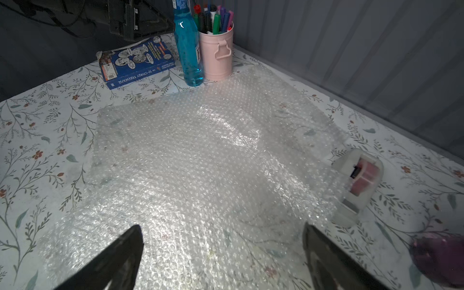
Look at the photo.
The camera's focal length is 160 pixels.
Check the length of the blue book. Measure in meters.

0.188

From this vantage point, how far off is the blue book? Measure in meters.

0.459

Tell me the distance from the camera to the blue bottle. Measure in meters.

0.342

